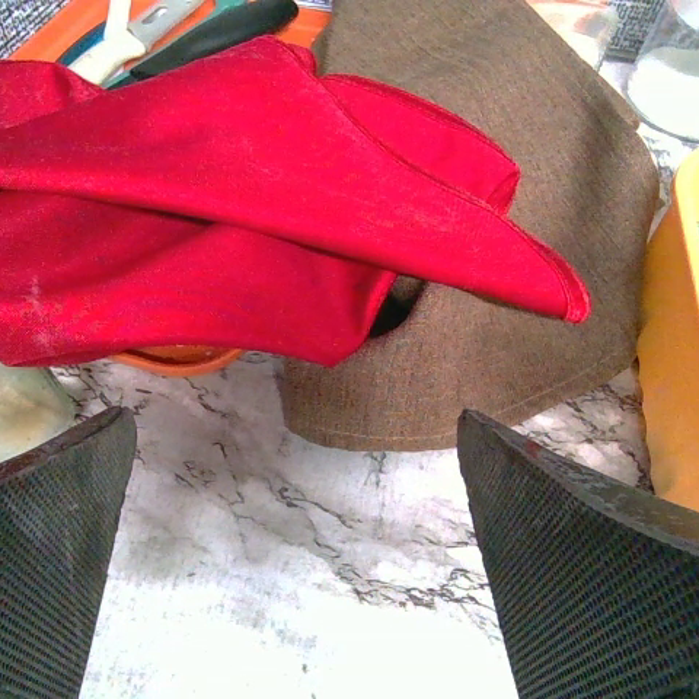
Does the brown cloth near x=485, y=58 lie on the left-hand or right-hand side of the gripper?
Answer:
right
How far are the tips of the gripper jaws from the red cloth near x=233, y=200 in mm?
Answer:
76
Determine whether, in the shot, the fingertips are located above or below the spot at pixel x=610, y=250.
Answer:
below
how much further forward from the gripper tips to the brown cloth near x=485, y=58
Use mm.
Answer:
214
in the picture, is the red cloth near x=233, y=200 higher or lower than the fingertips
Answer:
higher
